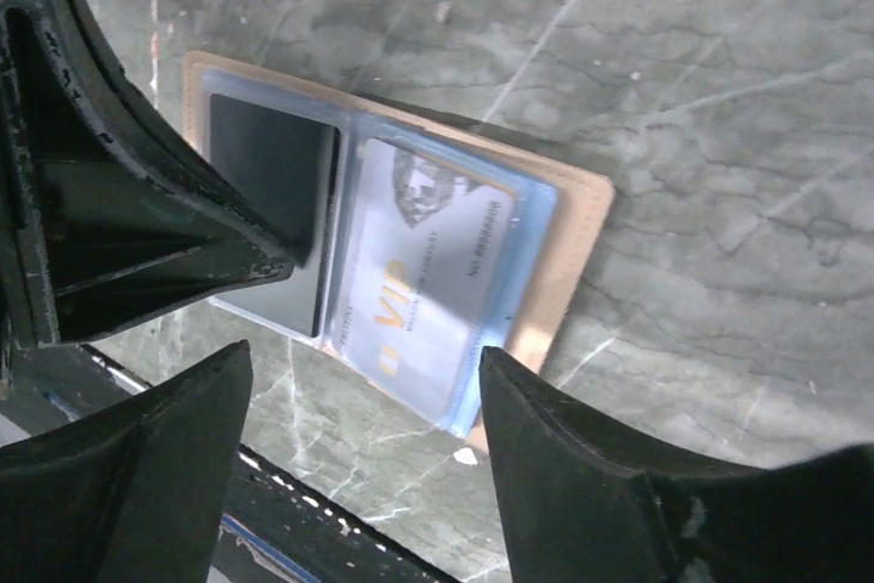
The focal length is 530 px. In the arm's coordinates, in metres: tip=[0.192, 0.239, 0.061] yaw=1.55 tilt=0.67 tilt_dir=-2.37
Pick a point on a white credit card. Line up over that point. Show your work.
White credit card: pixel (425, 231)
Spot straight below the gripper: (421, 304)
Offset right in the image ≈ 0.000 m
Offset up in the image ≈ 0.026 m
Image right, in the arm's axes = (cos(yaw), sin(yaw)) = (cos(1.55), sin(1.55)) = (0.021, 1.000)
Image up, in the arm's axes = (-sin(yaw), cos(yaw)) = (-1.000, 0.021)
Move = offset right × image right + offset up × image up = 0.000 × (0.021, 1.000) + 0.026 × (-1.000, 0.021) = (-0.026, 0.001) m
Goal = tip + move = (0.192, 0.239) + (-0.026, 0.001) = (0.166, 0.240) m
Length of the move = √((-0.026)² + 0.001²) = 0.026 m
Lined up before the move (within 0.02 m)? 0.026 ≥ 0.02, so no
